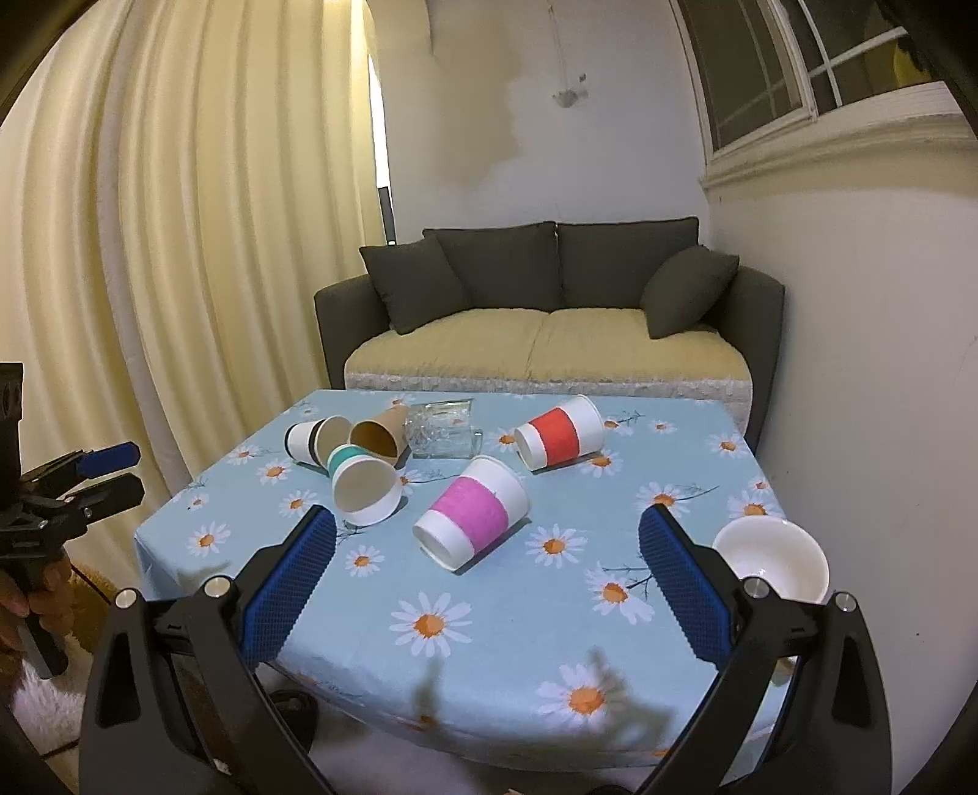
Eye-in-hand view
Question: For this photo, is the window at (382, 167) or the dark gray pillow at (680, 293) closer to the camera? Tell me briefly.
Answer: It looks like the dark gray pillow is nearer.

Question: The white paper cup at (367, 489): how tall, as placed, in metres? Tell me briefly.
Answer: It's 0.072 m tall.

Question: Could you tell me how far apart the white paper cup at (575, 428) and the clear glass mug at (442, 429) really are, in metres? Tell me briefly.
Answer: About 0.165 m apart.

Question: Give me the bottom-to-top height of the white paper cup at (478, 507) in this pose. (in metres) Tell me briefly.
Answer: It stands 0.068 m high.

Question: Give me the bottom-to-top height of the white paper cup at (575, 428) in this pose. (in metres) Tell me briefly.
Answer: It's 0.066 m tall.

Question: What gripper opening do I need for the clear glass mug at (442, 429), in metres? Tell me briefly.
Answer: Probably around 0.085 m.

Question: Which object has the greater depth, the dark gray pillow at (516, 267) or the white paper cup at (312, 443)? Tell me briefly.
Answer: The dark gray pillow.

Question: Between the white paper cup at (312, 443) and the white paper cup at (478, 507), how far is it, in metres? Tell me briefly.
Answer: Estimated: 0.250 m.

